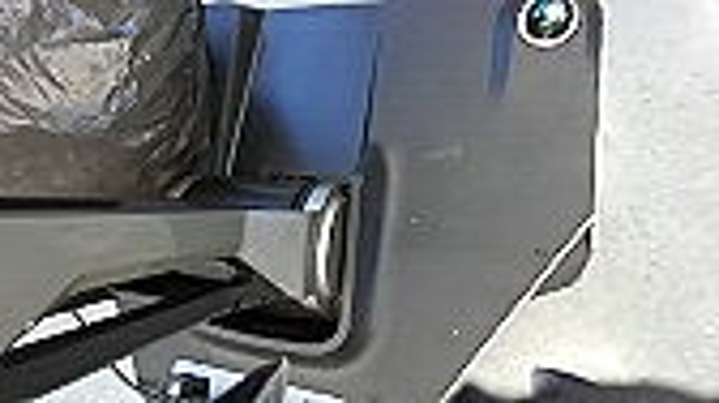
(1) Can you estimate how far the dark bag at (96,96) is from the spot at pixel (472,323), in cm?
Solution: 36.8
(2) Quick one: depth of the spot at pixel (79,263), in cm?
Solution: 16.0
(3) how far away is the spot at pixel (434,66) from the spot at pixel (79,263)
[cm]
Solution: 35.6
